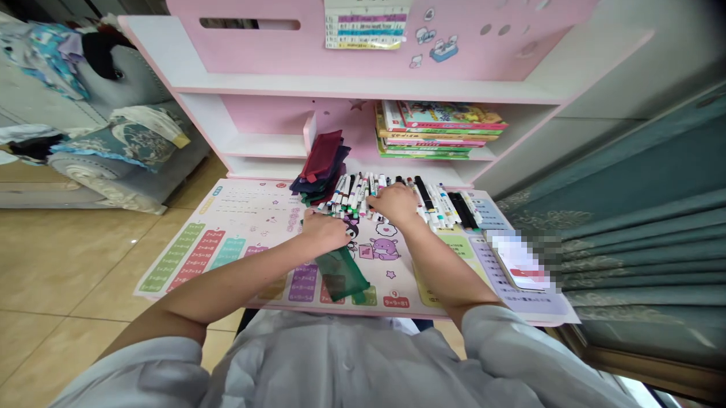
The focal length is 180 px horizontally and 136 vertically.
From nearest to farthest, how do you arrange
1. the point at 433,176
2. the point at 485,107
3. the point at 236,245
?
the point at 236,245 → the point at 485,107 → the point at 433,176

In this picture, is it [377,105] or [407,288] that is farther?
[377,105]

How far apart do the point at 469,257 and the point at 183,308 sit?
0.522m

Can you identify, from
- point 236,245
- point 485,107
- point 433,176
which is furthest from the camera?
point 433,176

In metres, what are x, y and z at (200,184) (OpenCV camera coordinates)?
(-1.071, -0.172, 0.997)

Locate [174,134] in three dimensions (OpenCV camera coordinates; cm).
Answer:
(-99.3, -49.1, 76.9)

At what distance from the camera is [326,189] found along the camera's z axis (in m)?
0.443

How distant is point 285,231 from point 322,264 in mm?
136

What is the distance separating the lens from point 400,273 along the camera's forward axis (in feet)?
1.282

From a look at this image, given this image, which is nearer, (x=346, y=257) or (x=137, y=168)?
(x=346, y=257)

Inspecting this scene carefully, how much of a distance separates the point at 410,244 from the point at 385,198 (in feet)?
0.384

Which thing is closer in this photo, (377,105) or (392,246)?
(392,246)

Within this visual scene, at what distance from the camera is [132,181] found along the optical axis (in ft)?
2.093

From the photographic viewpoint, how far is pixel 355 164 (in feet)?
2.090

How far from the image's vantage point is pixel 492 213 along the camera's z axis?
22.03 inches

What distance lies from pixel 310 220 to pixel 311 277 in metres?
0.158

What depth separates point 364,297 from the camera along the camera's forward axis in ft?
1.144

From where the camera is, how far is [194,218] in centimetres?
36.8

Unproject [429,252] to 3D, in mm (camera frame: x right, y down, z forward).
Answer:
(104, 104, 318)

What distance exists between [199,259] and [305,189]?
0.979 feet

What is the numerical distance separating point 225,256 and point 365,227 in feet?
1.068

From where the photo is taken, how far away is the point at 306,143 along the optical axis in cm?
43.0

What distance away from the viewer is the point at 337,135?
0.485 meters
